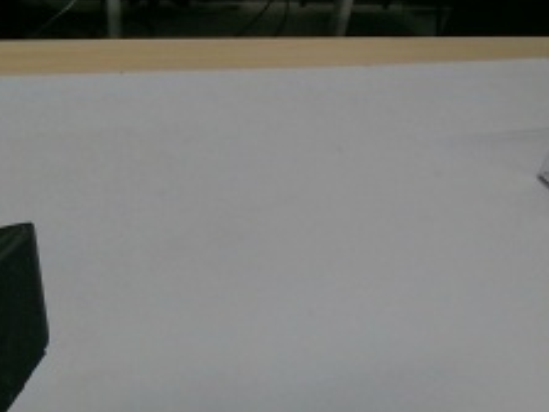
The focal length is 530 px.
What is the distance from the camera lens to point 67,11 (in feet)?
5.53

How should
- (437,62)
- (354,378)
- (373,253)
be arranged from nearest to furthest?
(354,378) < (373,253) < (437,62)

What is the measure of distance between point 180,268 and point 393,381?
0.11 meters

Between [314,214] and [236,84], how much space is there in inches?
5.71

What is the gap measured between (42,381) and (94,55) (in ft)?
1.00

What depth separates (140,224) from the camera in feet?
0.88

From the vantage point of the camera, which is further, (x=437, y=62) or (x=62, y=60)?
(x=437, y=62)

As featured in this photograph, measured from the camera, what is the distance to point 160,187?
0.29 meters

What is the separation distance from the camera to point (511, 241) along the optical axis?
305 millimetres

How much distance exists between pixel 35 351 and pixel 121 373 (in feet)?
0.42

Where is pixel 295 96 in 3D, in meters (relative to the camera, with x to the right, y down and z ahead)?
(0.015, -0.079, 0.393)

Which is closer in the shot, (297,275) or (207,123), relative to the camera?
(297,275)

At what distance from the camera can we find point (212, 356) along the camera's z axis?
21.5cm

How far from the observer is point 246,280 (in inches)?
9.83

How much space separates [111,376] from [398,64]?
368 mm

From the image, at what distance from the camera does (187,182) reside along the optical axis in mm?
299

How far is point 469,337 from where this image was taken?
0.803 feet

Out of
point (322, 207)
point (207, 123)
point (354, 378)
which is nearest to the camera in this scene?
point (354, 378)

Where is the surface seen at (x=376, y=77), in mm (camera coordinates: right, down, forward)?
(82, -104, 440)

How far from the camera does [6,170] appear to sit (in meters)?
0.28

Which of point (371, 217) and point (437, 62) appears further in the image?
point (437, 62)

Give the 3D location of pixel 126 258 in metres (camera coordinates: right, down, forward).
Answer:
(-0.070, 0.025, 0.248)

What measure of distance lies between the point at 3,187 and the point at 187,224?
0.316ft
